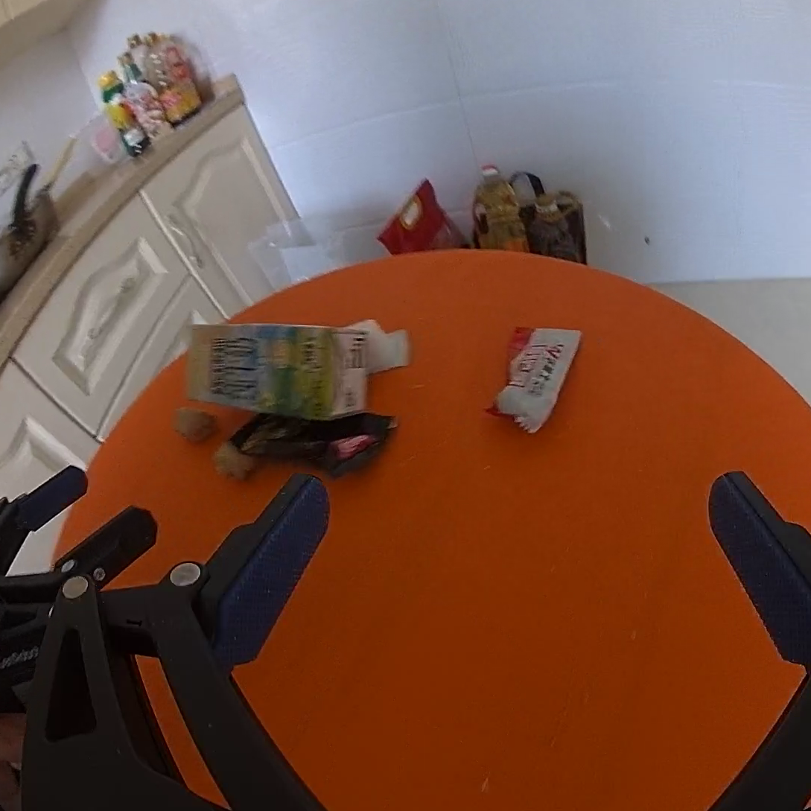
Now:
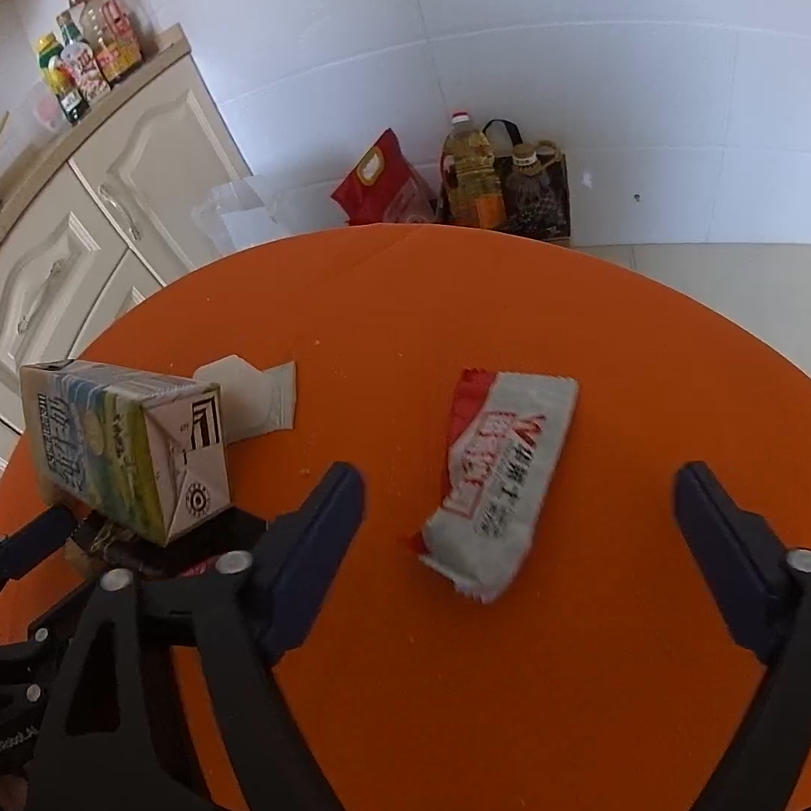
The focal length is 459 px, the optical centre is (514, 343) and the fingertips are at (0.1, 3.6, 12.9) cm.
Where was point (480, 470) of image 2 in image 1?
[529, 366]
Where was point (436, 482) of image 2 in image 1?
[503, 382]
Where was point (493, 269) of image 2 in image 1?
[532, 274]
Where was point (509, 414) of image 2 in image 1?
[543, 345]
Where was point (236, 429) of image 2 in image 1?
[372, 364]
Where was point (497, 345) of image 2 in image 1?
[538, 320]
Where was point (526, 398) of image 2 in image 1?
[552, 338]
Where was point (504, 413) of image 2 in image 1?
[540, 345]
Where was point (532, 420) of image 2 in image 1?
[555, 346]
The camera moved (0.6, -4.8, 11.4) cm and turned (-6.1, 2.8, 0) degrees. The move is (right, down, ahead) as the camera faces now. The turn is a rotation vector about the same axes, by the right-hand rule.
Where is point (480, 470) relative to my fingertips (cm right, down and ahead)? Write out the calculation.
In image 1: (529, 366)
Lens distortion: small
Corrected for the turn = (529, 366) rotated by (6.1, -2.8, 0) degrees = (507, 317)
Parallax in y = 317 - 470 = -153 px
Pixels from centre = 317 - 343 = -26 px
Depth = (focal length * move down - pixels from centre * move ahead) / parallax = (459 * (-4.8) - (-26) * 11.4) / (-153) = (-2203.2 - (-296.4)) / (-153) = -1906.8 / (-153) = 12.5 cm
Right of the camera = (x - centre x) * depth / focal length = (480 - 514) * 12.5 / 459 = -0.9 cm
Down from the camera = (y - centre y) * depth / focal length = (470 - 343) * 12.5 / 459 = 3.5 cm
From the fingertips = (right, down, depth) - fingertips = (-0.9, 3.5, 12.5) - (0.1, 3.6, 12.9) = (-1.0, -0.1, -0.4) cm
Between the fingers? yes
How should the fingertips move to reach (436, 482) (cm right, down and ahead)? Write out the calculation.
In image 1: (503, 382)
Lens distortion: small
Corrected for the turn = (503, 382) rotated by (6.1, -2.8, 0) degrees = (481, 333)
Parallax in y = 333 - 482 = -149 px
Pixels from centre = 333 - 343 = -10 px
Depth = (focal length * move down - pixels from centre * move ahead) / parallax = (459 * (-4.8) - (-10) * 11.4) / (-149) = (-2203.2 - (-114)) / (-149) = -2089.2 / (-149) = 14.0 cm
Right of the camera ~ -2.5 cm
Down from the camera ~ 4.5 cm
From the fingertips = (right, down, depth) - fingertips = (-2.5, 4.5, 14.0) - (0.1, 3.6, 12.9) = (-2.6, 0.9, 1.1) cm
Between the fingers? maybe
